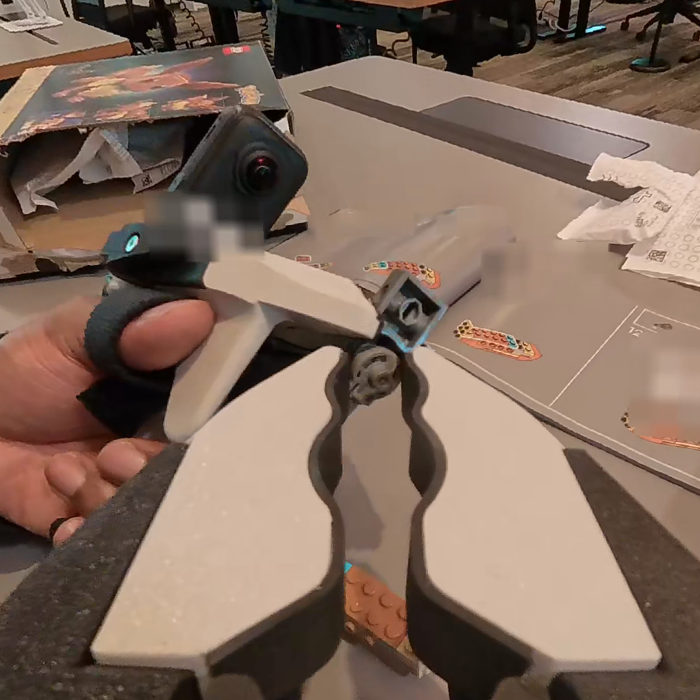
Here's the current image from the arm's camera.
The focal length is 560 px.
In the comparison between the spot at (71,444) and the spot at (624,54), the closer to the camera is the spot at (71,444).
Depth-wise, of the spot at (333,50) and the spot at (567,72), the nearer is the spot at (333,50).
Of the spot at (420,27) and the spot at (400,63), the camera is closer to the spot at (400,63).
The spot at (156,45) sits 4.50m from the camera.
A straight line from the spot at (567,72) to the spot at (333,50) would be 1.61m long.
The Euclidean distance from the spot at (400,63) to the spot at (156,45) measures 4.35m.
